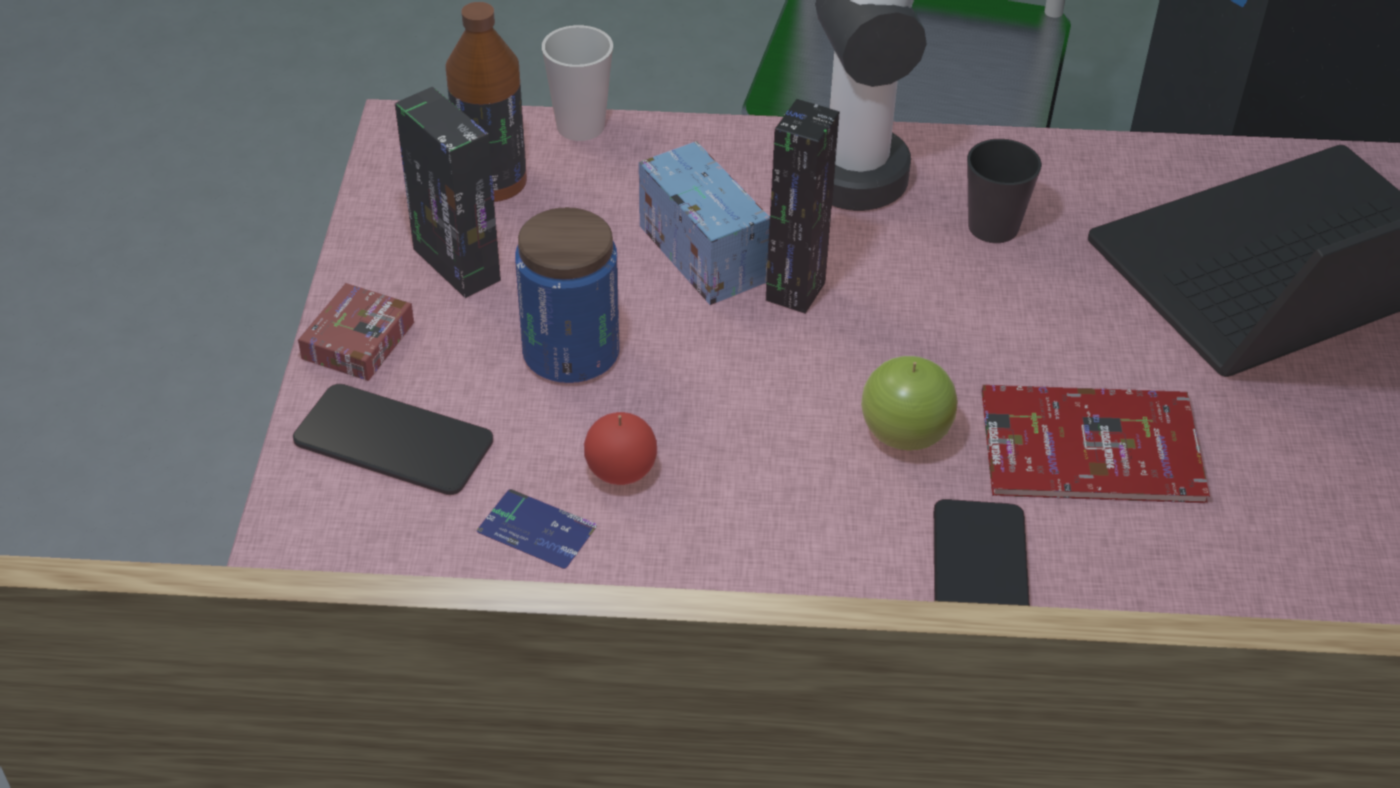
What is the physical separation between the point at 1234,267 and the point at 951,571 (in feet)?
1.563

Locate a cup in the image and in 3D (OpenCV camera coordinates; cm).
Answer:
[1000, 187], at (28.0, -19.3, 171.1)

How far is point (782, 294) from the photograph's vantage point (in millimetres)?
1694

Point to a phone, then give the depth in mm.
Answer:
(394, 438), 1570 mm

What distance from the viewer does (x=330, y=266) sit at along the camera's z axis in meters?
1.736

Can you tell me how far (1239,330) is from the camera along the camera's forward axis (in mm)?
1673

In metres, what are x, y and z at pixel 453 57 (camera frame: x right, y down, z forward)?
(-0.231, -0.315, 1.714)

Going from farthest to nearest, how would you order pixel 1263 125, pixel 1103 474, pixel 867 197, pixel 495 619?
pixel 1263 125 > pixel 867 197 > pixel 1103 474 > pixel 495 619

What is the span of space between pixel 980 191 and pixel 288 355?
153.1 cm

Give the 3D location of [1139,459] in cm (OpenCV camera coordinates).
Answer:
(37.5, 5.6, 156.3)

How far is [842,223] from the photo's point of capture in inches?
70.49

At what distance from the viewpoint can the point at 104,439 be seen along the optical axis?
2807mm

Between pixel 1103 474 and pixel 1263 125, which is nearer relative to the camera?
pixel 1103 474

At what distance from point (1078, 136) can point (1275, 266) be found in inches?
10.37

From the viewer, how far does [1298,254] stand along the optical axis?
174.7cm

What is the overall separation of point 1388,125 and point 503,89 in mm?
1278

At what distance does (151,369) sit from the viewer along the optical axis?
291.5cm

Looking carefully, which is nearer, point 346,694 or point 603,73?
point 346,694

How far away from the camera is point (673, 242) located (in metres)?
1.724
